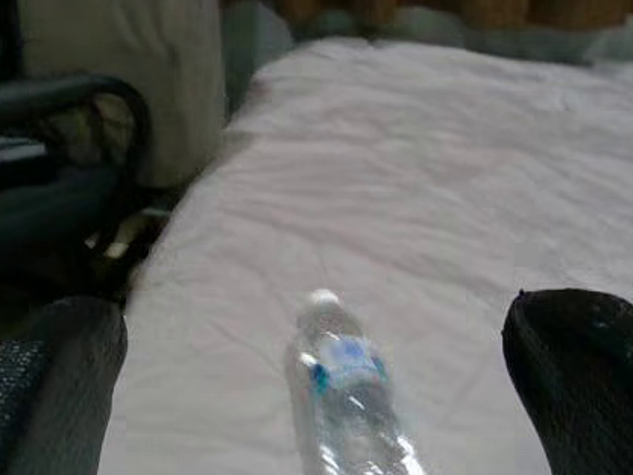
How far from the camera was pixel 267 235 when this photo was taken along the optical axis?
2.102 feet

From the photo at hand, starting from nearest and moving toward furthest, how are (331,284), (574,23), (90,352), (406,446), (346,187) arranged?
(90,352)
(406,446)
(331,284)
(346,187)
(574,23)

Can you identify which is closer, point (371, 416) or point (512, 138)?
point (371, 416)

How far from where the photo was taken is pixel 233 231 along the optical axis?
0.649 metres

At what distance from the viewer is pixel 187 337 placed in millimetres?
513

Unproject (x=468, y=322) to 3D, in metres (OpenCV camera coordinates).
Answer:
(0.129, 0.073, 0.535)

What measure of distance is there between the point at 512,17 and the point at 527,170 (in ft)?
1.181

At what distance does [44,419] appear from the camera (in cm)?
6.6

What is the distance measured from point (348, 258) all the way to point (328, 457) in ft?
0.802

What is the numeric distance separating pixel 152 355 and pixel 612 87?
0.836m

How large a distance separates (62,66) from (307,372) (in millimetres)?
639

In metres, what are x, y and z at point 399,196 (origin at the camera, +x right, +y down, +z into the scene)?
(0.093, -0.046, 0.713)

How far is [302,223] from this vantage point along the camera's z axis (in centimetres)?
65.9

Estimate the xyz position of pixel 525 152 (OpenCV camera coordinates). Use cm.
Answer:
(26.7, -10.8, 81.8)

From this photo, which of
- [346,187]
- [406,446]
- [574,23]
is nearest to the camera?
[406,446]

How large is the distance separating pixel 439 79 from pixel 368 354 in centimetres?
65.7

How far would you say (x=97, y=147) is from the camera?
2.809ft

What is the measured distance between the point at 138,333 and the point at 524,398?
470mm

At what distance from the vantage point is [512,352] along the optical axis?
103 mm

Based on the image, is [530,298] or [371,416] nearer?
[530,298]

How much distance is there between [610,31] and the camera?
1.063 m

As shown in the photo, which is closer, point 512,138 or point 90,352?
point 90,352

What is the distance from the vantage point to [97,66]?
0.810m
